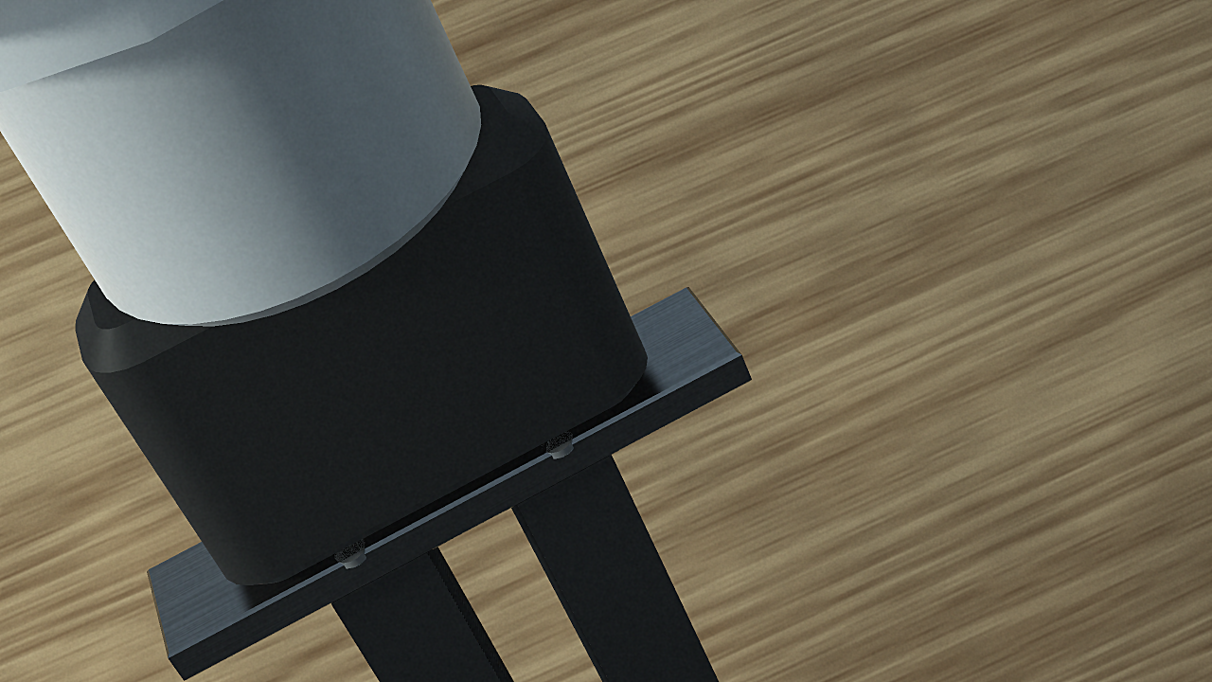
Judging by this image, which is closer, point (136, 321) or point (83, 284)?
point (136, 321)

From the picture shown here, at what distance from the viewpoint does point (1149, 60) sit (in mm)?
695

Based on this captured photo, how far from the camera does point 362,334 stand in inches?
10.71

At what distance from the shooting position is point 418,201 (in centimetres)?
25.1

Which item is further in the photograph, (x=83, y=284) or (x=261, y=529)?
(x=83, y=284)

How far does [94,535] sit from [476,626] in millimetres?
367

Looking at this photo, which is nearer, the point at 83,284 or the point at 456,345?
the point at 456,345

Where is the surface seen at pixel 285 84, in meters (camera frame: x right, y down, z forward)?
(-0.037, -0.030, 0.234)

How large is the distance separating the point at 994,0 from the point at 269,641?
329mm

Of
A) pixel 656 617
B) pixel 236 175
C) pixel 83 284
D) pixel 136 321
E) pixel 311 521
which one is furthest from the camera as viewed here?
pixel 83 284

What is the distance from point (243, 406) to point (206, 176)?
45mm

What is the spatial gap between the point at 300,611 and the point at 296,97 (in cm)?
8.9

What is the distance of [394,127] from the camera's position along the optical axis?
24.6 cm

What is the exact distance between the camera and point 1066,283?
67.2 centimetres

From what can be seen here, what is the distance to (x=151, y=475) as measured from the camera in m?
0.652

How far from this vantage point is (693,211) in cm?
67.8

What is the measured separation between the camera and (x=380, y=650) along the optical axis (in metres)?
0.303

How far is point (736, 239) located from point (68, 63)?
0.471 meters

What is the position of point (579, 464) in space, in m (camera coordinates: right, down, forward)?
(-0.004, 0.018, 0.297)

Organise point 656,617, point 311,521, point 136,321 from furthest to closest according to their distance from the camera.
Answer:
1. point 656,617
2. point 311,521
3. point 136,321

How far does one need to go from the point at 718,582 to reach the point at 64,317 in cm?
23.2

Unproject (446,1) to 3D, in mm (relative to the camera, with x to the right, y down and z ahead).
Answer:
(-55, -118, 700)

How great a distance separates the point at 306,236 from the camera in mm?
244
